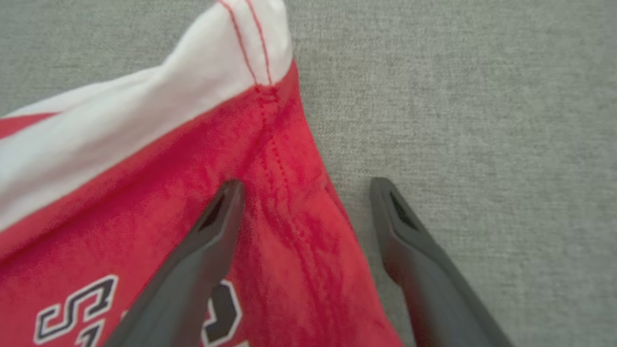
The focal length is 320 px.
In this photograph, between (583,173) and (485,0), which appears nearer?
(583,173)

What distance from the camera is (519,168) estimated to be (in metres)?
0.108

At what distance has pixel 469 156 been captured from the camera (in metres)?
0.109

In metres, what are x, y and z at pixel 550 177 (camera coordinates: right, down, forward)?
(0.080, 0.001, 0.108)

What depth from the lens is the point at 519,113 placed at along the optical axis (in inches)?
4.49

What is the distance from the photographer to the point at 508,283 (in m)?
0.098

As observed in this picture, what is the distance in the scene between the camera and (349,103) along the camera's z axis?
0.114 metres

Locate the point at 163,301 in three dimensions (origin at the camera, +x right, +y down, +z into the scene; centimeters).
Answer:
(-2.9, 2.5, 6.3)

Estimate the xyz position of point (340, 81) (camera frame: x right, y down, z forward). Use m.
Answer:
(0.012, -0.034, 0.117)

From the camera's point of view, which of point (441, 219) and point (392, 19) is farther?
point (392, 19)

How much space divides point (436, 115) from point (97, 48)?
132 millimetres

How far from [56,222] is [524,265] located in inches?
5.60

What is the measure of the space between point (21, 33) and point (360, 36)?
0.140m

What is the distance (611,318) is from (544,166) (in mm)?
49

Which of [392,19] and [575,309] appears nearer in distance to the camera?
[575,309]

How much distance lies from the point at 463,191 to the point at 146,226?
0.329 ft

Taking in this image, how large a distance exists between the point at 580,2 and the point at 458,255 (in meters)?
0.127

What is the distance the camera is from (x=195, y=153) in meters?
0.100

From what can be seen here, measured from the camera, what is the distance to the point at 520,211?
0.104m

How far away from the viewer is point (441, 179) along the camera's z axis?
4.19 inches

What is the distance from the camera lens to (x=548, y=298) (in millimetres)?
98
